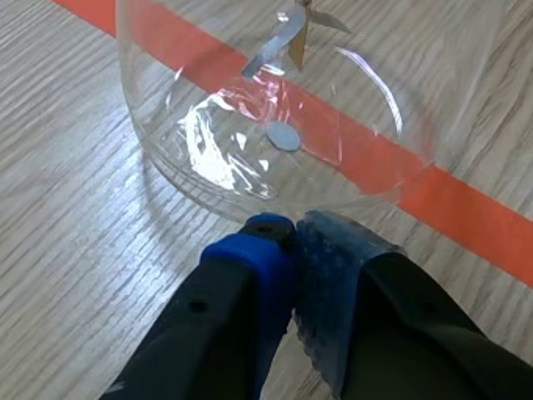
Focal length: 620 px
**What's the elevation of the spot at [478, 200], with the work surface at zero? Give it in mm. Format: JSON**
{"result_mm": 0}

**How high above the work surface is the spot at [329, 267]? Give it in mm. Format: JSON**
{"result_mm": 53}

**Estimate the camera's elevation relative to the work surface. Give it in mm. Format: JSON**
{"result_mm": 153}

